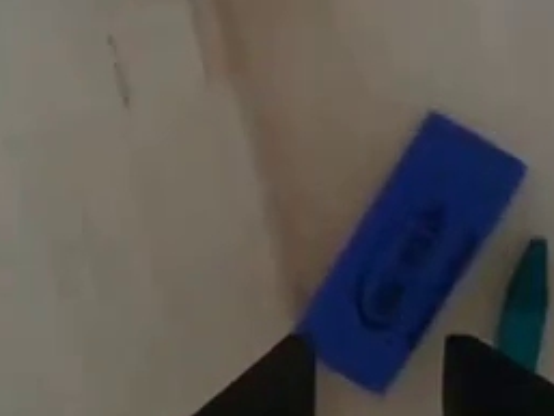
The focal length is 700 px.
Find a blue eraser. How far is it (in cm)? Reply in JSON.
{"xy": [410, 279], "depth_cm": 12.7}
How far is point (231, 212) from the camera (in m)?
0.134
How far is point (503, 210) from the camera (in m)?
0.126
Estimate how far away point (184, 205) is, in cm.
13.4
